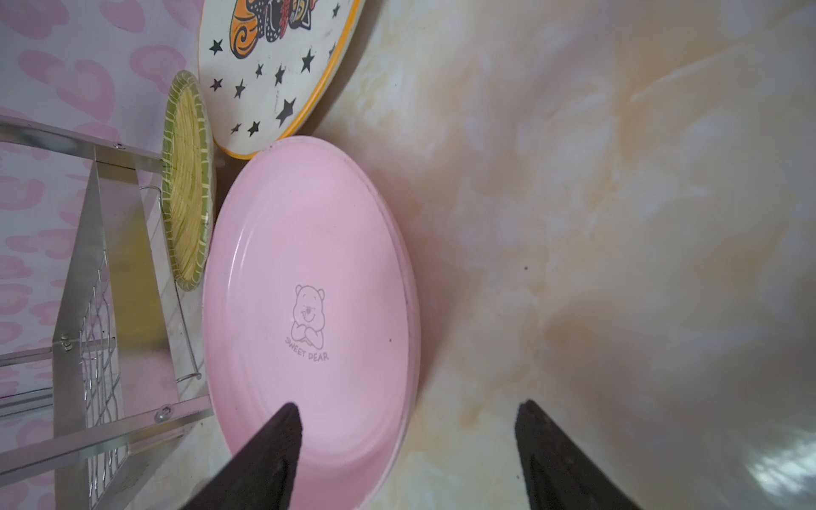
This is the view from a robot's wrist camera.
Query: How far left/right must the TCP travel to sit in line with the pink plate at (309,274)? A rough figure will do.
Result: 61 mm left
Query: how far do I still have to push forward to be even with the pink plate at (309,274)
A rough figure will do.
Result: 93 mm
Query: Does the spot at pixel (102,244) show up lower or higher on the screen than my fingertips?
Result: higher
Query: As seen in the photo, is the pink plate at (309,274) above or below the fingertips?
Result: above
